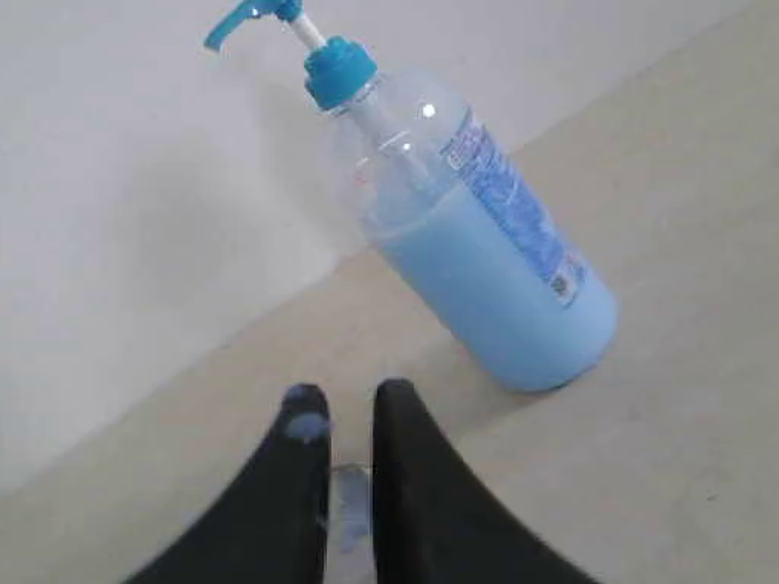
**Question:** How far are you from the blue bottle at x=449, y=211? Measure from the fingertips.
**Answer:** Around 24.8 cm, I'd say.

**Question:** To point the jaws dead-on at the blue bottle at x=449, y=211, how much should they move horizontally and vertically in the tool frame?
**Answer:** It's 5.1 cm to the right and 4.4 cm down.

